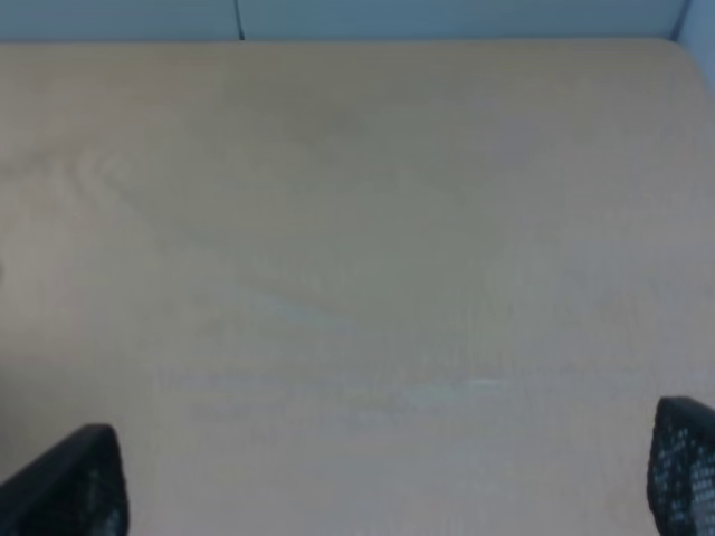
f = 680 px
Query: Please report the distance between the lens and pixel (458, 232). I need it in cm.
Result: 52.9 centimetres from the camera.
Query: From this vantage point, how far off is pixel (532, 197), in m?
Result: 0.559 metres.
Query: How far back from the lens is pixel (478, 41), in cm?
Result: It's 72.3 centimetres away.
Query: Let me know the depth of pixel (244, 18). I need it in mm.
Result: I'd say 704 millimetres.
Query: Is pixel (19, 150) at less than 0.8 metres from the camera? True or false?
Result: True
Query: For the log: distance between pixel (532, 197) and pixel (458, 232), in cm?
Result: I get 7.7 centimetres.
